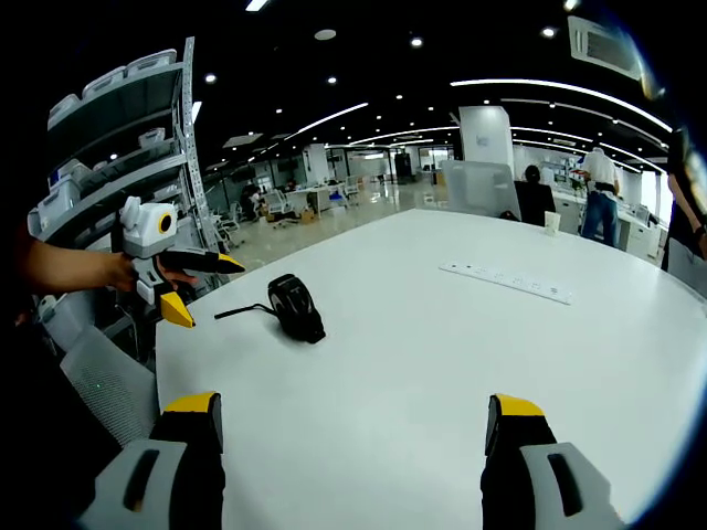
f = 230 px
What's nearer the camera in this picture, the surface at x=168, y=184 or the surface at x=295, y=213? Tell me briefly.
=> It's the surface at x=168, y=184.
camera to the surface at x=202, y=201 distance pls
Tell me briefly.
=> Roughly 33.1 inches.
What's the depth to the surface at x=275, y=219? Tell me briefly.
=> It's roughly 193.2 inches from the lens.
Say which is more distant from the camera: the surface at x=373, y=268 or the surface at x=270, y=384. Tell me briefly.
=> The surface at x=373, y=268 is the farther one.
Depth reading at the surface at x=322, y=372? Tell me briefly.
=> Estimated at 10.8 inches.
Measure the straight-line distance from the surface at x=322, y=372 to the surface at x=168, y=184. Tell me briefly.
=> Roughly 63.0 inches.
